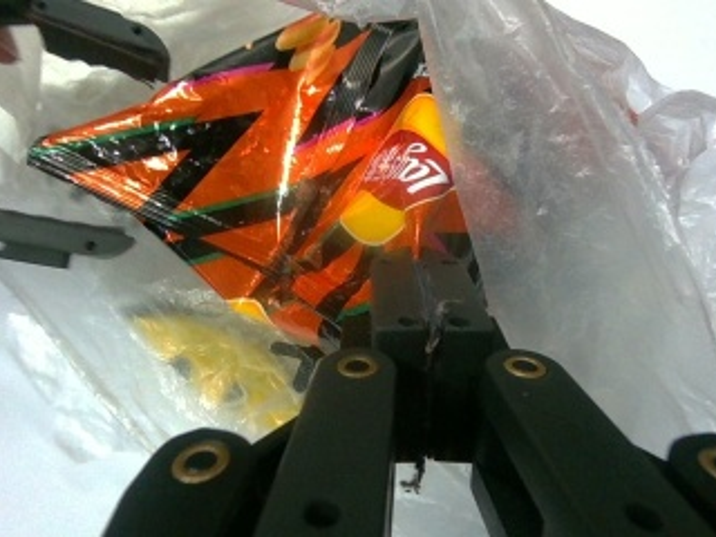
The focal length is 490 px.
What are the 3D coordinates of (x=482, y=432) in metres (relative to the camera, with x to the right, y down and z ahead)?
(0.019, 0.026, 0.076)

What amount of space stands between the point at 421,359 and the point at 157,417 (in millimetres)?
182

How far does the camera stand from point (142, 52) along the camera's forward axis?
0.548ft

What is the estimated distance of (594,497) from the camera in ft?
0.158

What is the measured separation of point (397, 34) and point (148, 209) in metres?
0.094

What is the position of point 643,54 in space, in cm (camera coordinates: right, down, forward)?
(17.9, -13.4, 30.0)

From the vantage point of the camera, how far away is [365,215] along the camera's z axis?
0.441 ft

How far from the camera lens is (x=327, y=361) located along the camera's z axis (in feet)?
0.241

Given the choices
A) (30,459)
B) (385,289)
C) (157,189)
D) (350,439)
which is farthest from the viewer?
(30,459)

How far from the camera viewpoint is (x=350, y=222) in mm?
135

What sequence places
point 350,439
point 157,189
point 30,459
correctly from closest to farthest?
point 350,439, point 157,189, point 30,459

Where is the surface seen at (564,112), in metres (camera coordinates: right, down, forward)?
(0.074, -0.055, 0.171)

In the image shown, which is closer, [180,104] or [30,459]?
[180,104]

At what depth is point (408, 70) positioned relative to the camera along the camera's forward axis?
15.2 cm

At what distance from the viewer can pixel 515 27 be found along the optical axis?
171mm

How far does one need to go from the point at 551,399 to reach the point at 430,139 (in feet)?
0.316

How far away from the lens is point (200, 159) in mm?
143

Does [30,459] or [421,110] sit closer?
[421,110]

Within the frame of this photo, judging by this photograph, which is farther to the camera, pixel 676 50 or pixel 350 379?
pixel 676 50

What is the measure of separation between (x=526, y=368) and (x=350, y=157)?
88 millimetres

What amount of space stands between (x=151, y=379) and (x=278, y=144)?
138 mm

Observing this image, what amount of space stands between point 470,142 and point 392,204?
3.9cm

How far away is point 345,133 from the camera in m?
0.145
